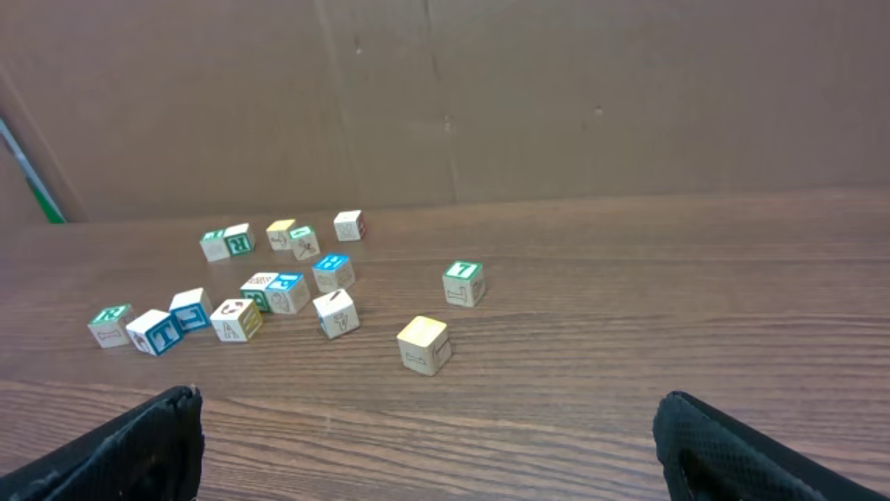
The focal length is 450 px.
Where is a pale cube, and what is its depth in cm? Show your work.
Position in the image: (424, 343)
Edge pixels: (405, 365), (445, 324)
Apparent size = √((445 - 405)² + (365 - 324)²) = 57 px
Actual size ≈ 4.6 cm
Depth = focal length × actual size / apparent size = 450 × 4.6 / 57 = 36.3 cm
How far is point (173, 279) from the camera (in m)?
0.571
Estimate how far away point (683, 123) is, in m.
0.523
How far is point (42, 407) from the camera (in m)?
0.386
